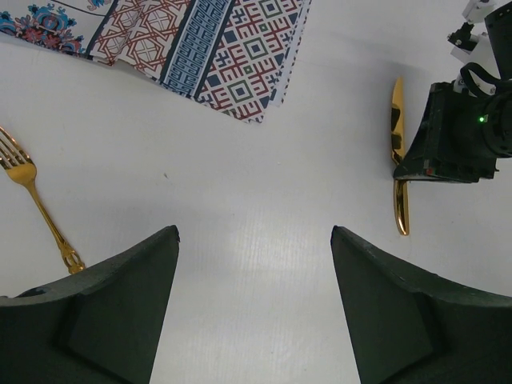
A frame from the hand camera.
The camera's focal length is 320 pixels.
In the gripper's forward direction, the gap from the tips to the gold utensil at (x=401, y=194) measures 18.1 centimeters.
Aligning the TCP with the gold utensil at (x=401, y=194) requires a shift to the right.
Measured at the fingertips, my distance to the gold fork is 31.2 centimeters.
